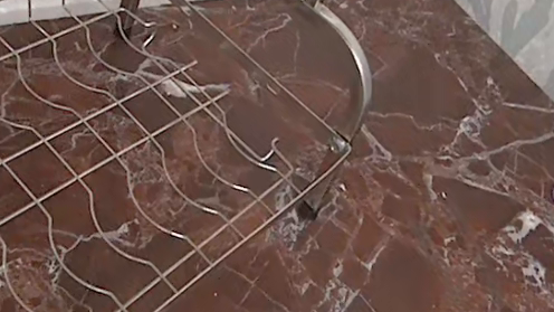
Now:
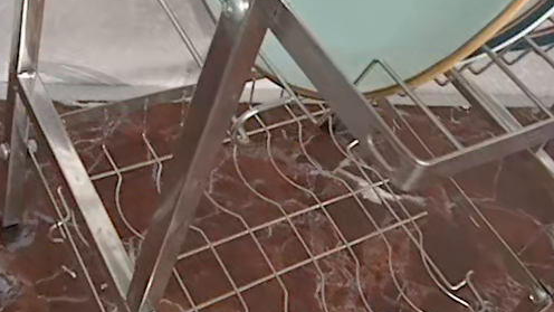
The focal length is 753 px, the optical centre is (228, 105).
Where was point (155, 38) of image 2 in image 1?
out of view
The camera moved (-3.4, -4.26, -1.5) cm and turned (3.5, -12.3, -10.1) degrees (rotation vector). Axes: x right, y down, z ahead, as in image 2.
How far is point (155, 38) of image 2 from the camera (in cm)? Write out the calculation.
Same point in image 1: out of view, so can't triangulate
Depth by eye: about 67.5 cm
